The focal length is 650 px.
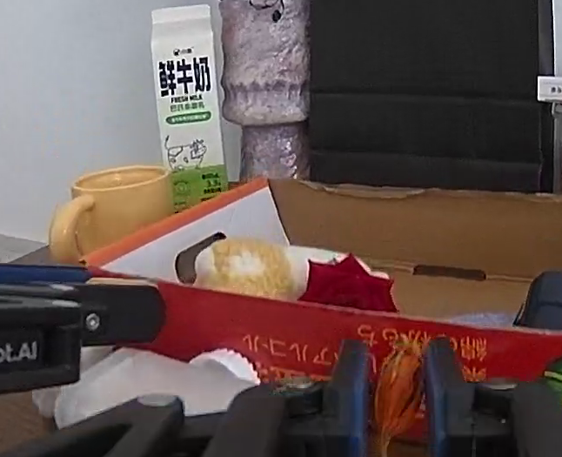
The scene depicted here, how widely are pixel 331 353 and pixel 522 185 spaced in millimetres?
385

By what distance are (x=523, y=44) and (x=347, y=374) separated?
0.54 meters

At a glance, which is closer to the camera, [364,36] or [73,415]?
[73,415]

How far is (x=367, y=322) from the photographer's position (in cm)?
28.3

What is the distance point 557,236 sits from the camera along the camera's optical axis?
44.7 centimetres

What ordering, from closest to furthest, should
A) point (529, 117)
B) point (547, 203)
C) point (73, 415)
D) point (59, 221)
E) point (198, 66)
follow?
point (73, 415) → point (547, 203) → point (59, 221) → point (529, 117) → point (198, 66)

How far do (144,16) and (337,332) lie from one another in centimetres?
76.6

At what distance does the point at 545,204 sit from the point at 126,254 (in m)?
0.29

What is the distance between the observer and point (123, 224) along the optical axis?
555mm

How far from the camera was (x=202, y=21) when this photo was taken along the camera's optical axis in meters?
0.71

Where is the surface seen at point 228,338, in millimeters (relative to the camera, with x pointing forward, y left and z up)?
(326, 27, -55)

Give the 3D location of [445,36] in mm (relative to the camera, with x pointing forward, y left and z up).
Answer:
(607, -160, 190)

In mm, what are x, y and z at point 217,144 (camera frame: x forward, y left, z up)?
(737, 73, 94)

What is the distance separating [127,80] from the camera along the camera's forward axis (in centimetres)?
97.5

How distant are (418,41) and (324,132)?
0.488ft

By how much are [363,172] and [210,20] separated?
0.820 feet

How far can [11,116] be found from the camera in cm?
115.4

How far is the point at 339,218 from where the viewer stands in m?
0.53

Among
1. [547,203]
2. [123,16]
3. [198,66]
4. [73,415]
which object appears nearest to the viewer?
[73,415]

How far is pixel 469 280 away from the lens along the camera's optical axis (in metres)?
0.48

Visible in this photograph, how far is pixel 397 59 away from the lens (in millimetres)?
641

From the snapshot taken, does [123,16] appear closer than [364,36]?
No
